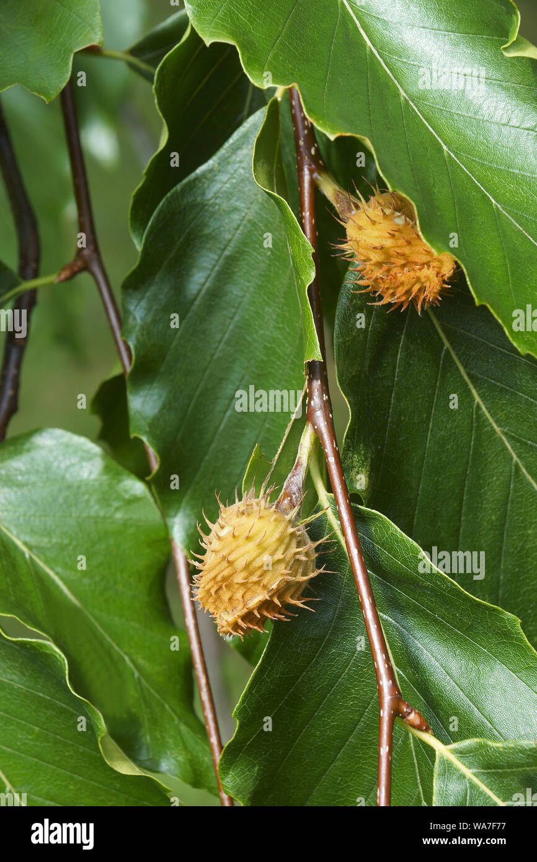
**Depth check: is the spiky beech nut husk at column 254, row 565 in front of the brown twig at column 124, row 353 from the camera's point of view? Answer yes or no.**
yes

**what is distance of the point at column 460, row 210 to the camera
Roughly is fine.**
7in

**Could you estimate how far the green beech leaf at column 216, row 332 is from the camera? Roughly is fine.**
9in

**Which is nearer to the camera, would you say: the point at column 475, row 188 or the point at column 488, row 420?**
the point at column 475, row 188

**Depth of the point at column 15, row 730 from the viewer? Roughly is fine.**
8in

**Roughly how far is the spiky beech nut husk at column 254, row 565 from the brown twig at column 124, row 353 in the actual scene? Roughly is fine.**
3in

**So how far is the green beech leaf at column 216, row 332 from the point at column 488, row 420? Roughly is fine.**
2in

